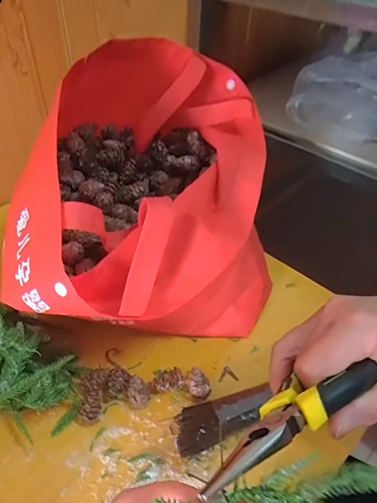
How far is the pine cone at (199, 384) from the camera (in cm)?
39.5
